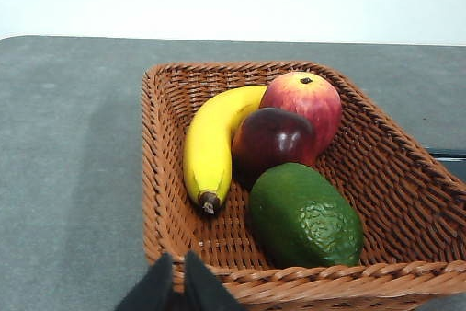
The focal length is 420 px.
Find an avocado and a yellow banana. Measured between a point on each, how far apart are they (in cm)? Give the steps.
Avocado: pixel (305, 225), depth ≈ 23.1 cm
Yellow banana: pixel (215, 121), depth ≈ 34.4 cm
Gap across the image ≈ 8.0 cm
Depth gap = 34.4 − 23.1 = 11.3 cm
Straight-line distance = √(gap across the image² + depth gap²) = √(8.0² + 11.3²) = 13.8 cm
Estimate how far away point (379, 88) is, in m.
0.544
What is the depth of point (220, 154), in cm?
30.8
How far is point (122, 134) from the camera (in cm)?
42.4
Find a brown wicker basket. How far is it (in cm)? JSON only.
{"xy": [409, 202], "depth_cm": 27.5}
